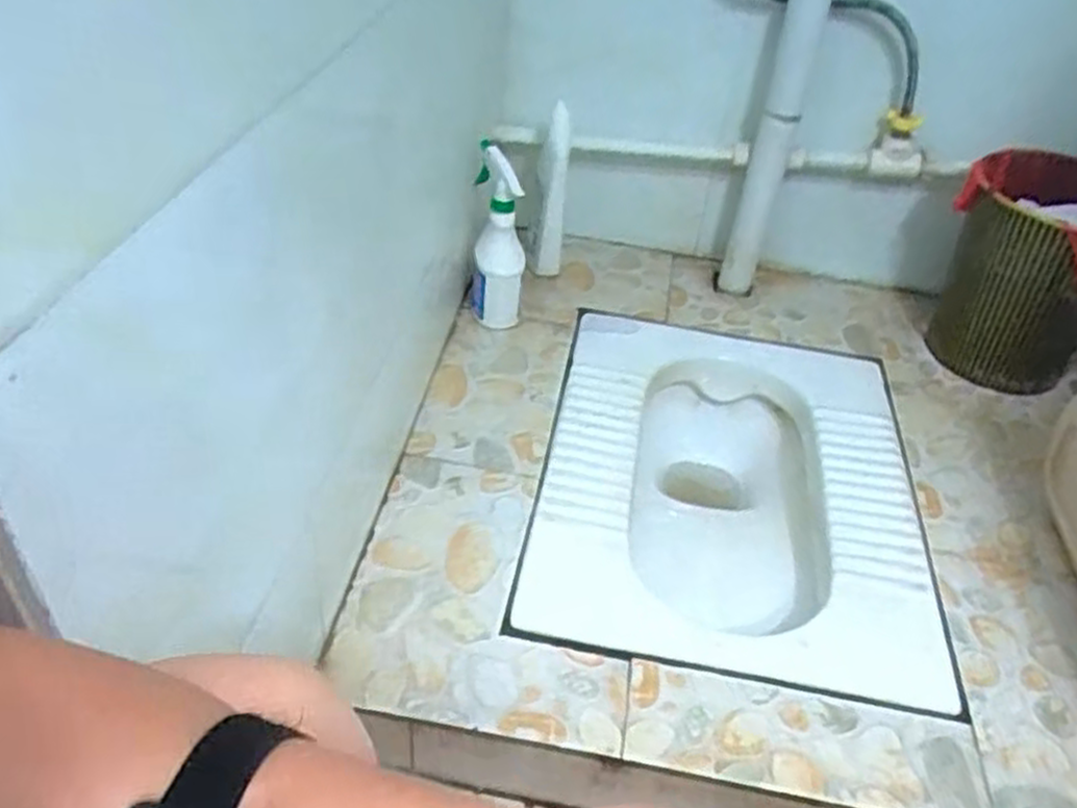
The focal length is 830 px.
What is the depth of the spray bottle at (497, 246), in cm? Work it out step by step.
Opposite edges: (498, 148), (491, 329)
Physical size ≈ 24.0 cm
Size in pixels = √((498 − 491)² + (329 − 148)²) = 181 px
Distance from the camera = focal length × physical size ÷ size in pixels = 830 × 24.0 ÷ 181 = 110.1 cm
